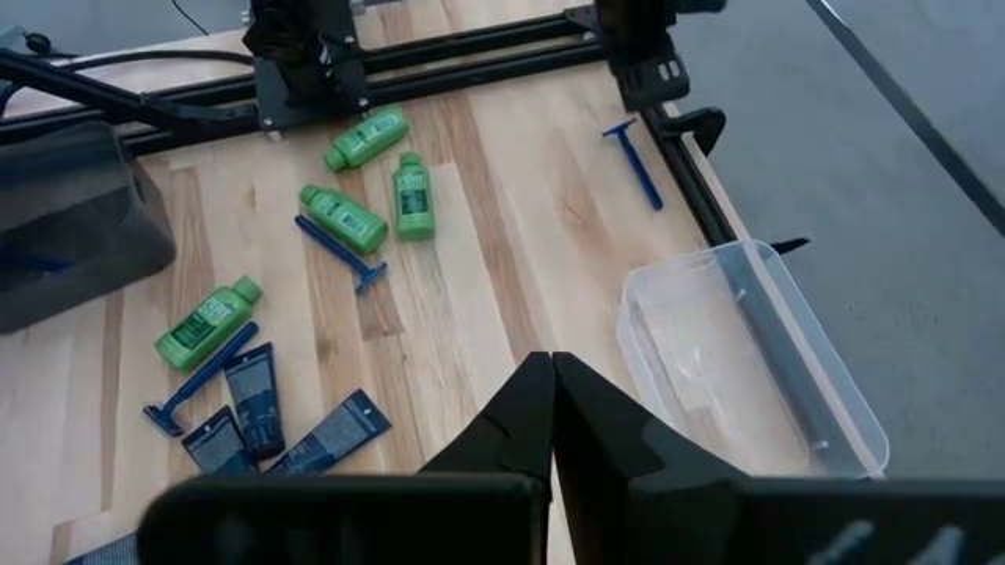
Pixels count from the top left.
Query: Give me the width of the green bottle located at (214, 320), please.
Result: 3.8 centimetres
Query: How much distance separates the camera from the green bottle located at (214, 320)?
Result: 46.2 centimetres
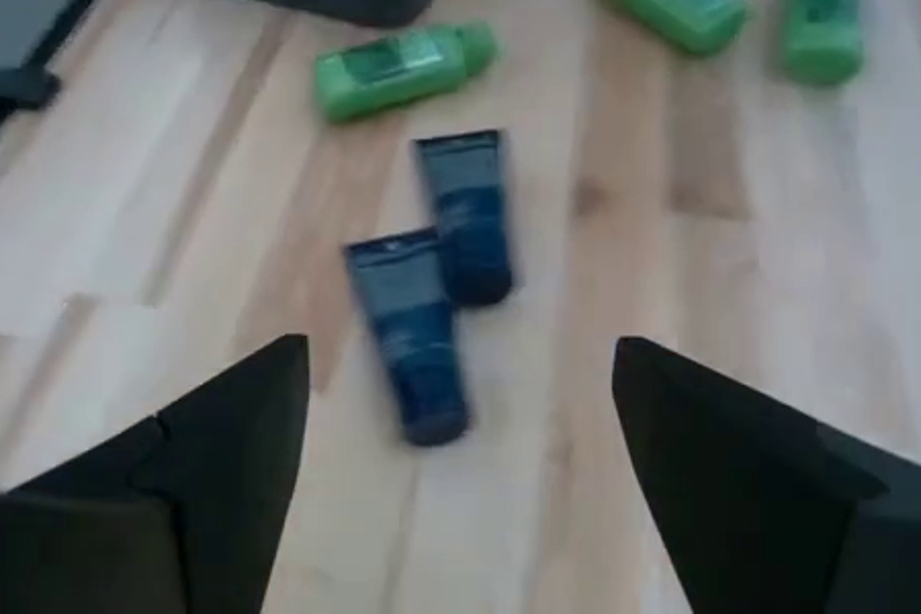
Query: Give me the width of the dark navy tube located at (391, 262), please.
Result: 3.0 centimetres
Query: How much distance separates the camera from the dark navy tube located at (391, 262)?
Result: 29.4 centimetres
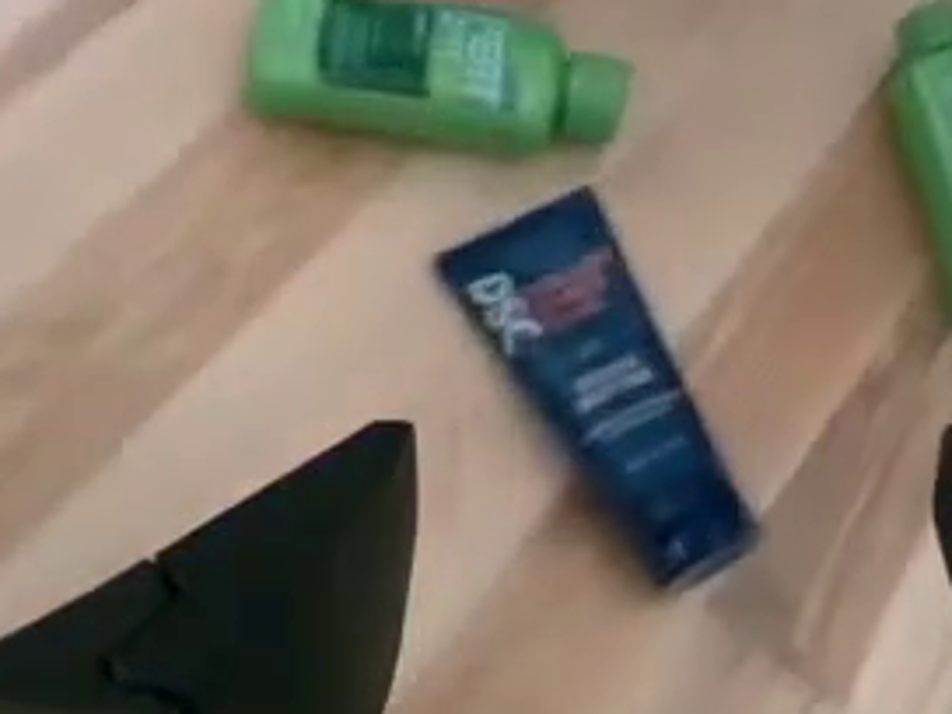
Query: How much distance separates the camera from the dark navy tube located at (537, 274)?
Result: 30.3 centimetres
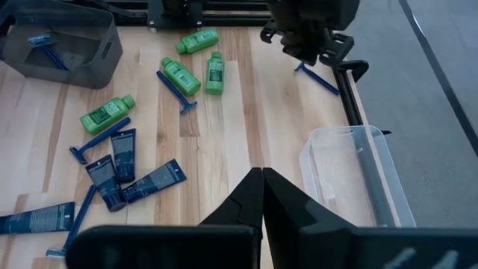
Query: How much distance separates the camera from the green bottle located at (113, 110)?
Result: 45.6 centimetres
